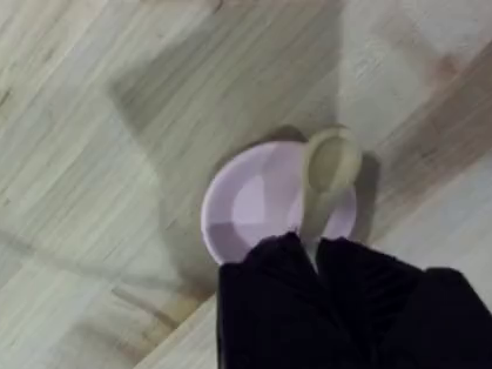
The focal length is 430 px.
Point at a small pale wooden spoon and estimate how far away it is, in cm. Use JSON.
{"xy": [334, 156], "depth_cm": 18.5}
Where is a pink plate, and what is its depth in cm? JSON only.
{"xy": [253, 210], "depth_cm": 22.1}
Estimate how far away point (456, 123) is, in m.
0.215
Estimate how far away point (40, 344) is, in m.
0.248
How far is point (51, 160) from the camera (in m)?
0.205
